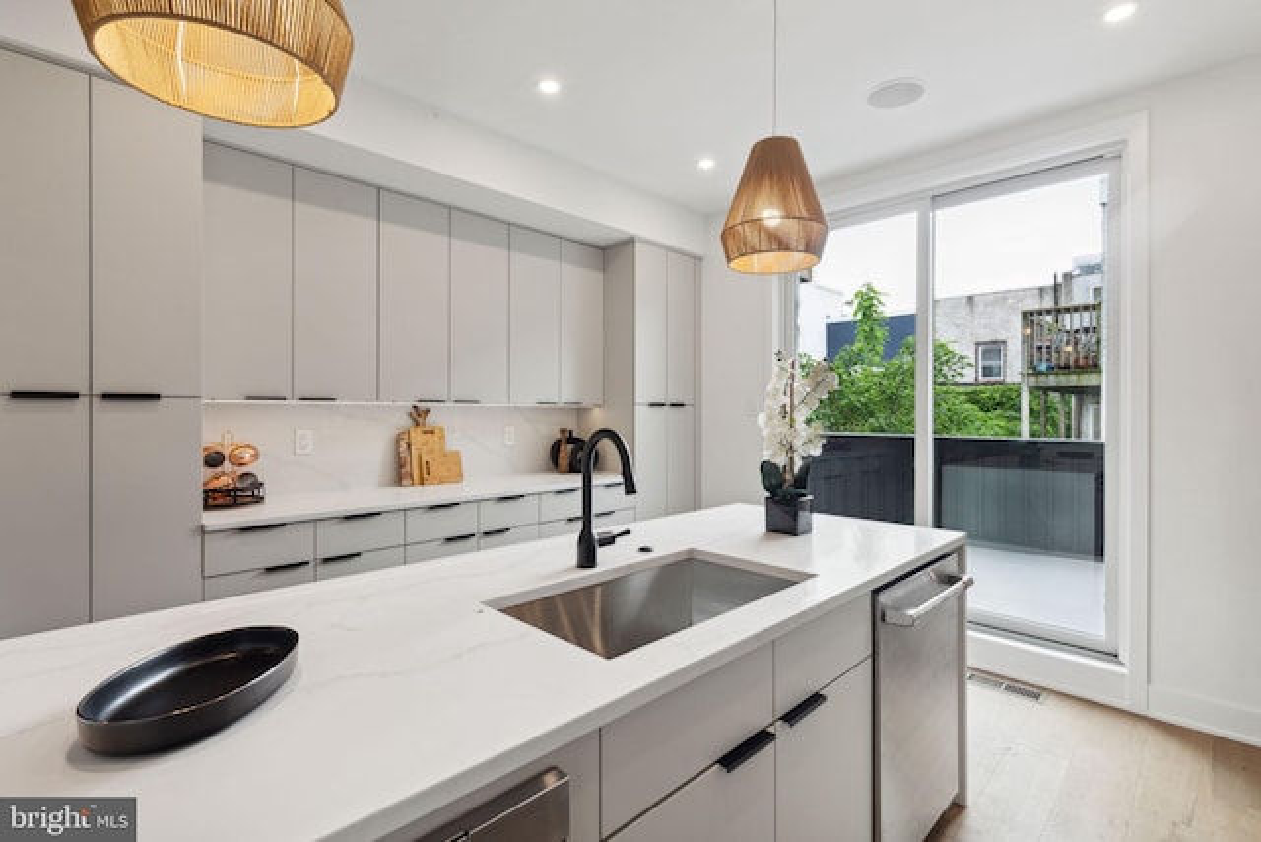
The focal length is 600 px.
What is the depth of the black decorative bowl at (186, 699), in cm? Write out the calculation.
Opposite edges: (77, 734), (298, 646)
True span ≈ 31.9 cm
Span in pixels = √((298 − 77)² + (734 − 646)²) = 238 px
Distance from the camera = focal length × true span / span in pixels = 600 × 31.9 / 238 = 80.4 cm
